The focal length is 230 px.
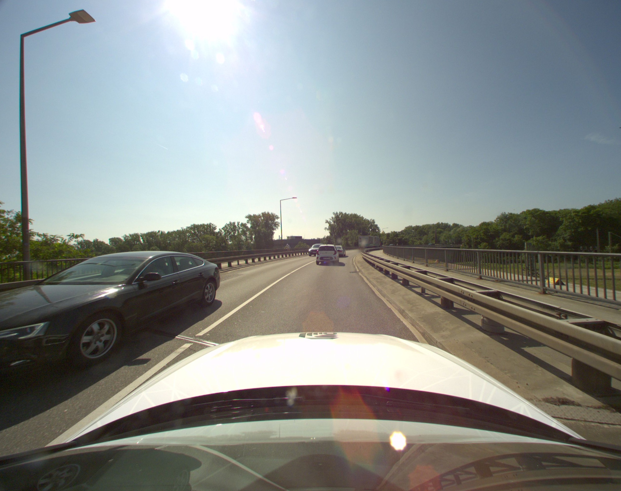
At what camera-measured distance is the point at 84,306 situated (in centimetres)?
319

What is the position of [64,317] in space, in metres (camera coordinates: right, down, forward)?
(-3.49, 1.00, 3.23)

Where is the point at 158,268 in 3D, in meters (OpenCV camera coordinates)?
(-3.83, 0.60, 5.71)

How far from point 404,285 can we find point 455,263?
3.90 metres

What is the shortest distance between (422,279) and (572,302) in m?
2.77

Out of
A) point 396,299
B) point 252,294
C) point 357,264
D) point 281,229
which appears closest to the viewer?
point 396,299

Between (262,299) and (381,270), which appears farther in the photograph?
(381,270)

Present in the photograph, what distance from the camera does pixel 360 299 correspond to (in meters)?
6.19

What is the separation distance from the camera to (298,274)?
37.6 ft

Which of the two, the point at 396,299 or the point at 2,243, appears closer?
the point at 396,299

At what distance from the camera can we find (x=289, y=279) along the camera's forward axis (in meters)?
9.57

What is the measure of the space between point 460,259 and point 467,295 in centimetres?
655

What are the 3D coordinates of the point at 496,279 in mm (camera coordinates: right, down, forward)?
(5821, 1118, 7442)

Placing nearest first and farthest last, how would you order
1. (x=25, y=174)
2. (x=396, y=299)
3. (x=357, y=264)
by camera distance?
(x=396, y=299) → (x=25, y=174) → (x=357, y=264)

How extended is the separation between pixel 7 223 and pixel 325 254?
14.3 meters

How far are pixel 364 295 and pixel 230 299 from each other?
12.1ft

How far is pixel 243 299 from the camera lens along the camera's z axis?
628 centimetres

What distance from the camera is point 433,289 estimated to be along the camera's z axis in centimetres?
474

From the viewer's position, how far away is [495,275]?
7.25 metres

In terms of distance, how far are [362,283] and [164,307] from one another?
20.6 feet

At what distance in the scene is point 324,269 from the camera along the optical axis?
1342 cm

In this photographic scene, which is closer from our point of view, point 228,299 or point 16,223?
point 228,299

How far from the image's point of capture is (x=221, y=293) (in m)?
6.48
